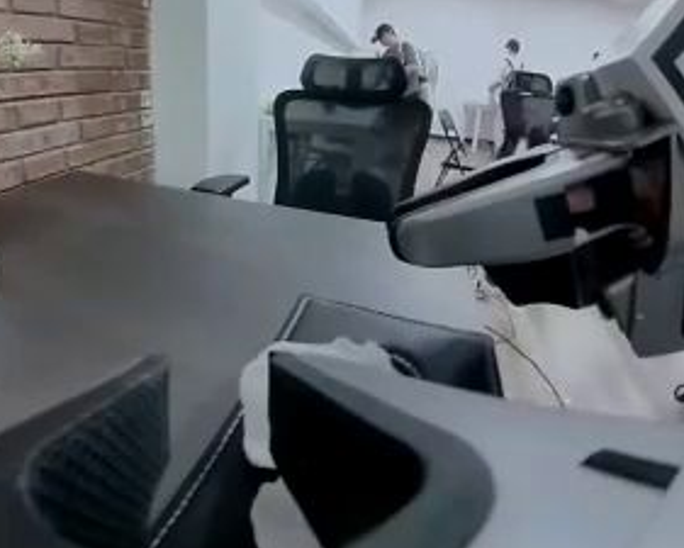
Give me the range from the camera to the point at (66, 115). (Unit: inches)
approx. 23.6 inches
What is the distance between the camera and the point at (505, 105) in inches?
approx. 117.7 inches
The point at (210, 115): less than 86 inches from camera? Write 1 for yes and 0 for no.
1
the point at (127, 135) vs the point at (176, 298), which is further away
the point at (127, 135)
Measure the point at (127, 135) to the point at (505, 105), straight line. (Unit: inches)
approx. 123.3 inches
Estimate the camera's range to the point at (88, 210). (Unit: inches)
approx. 19.7 inches
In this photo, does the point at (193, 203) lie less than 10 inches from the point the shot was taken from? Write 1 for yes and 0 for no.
0
